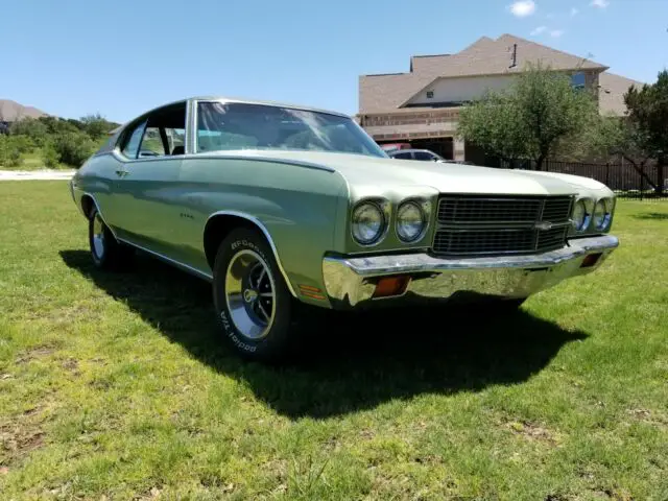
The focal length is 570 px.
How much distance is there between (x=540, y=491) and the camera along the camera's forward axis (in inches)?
83.7

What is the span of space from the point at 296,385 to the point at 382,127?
30.6 metres

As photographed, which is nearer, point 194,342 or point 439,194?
point 439,194

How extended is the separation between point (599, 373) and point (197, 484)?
2316 millimetres

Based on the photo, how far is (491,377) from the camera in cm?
320

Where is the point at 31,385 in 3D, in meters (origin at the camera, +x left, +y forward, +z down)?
(1.61, 3.04, 0.72)

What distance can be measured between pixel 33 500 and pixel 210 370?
4.15ft

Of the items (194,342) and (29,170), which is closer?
(194,342)

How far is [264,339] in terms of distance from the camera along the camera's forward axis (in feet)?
10.4

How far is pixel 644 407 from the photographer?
2.83 m

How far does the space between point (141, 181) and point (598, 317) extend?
12.2ft

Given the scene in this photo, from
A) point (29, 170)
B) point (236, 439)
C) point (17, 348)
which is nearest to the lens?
point (236, 439)

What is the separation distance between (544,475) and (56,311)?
12.2 ft

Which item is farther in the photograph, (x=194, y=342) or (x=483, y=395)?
(x=194, y=342)

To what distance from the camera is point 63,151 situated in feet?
139

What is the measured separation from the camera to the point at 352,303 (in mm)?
2631

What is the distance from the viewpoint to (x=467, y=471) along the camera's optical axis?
2242 millimetres

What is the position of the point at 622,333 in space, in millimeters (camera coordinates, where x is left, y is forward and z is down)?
(-2007, 3957, 577)

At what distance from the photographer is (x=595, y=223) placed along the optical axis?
3.80 meters

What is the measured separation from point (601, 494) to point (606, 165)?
85.9 ft

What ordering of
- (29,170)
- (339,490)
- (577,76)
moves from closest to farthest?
(339,490) < (577,76) < (29,170)

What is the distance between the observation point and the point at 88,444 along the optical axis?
2467 millimetres

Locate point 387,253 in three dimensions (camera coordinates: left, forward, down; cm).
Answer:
(-26, 272, 1)
